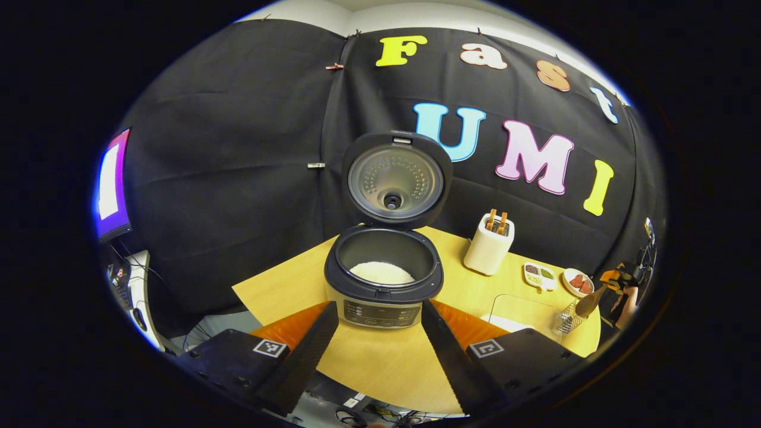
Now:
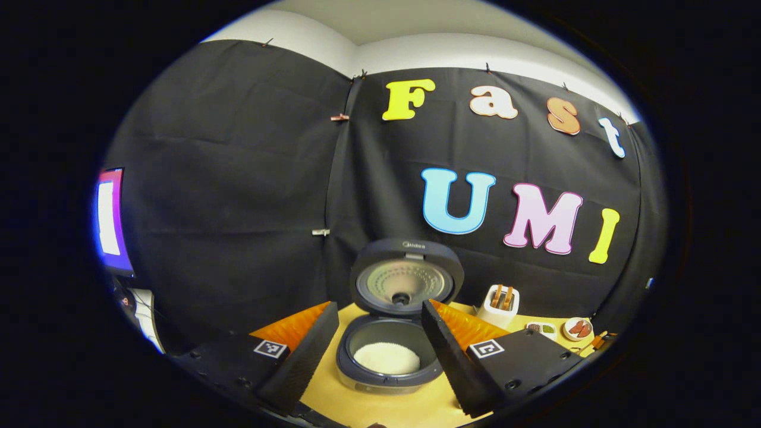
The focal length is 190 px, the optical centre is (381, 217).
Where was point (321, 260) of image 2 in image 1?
[317, 194]
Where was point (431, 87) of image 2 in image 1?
[423, 41]
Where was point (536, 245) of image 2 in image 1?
[529, 179]
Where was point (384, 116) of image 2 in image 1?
[377, 63]
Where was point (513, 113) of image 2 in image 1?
[503, 65]
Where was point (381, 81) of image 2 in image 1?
[375, 37]
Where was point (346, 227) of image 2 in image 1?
[341, 160]
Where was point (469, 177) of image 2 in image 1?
[460, 111]
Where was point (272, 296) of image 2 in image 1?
[268, 234]
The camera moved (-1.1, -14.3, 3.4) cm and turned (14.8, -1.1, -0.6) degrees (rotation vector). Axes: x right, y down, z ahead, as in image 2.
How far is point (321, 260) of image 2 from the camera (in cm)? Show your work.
In image 1: (317, 194)
Lens distortion: too large to triangulate
Depth ~ 103.8 cm
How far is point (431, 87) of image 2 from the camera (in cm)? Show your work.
In image 1: (423, 41)
Lens distortion: too large to triangulate
Depth ~ 78.8 cm
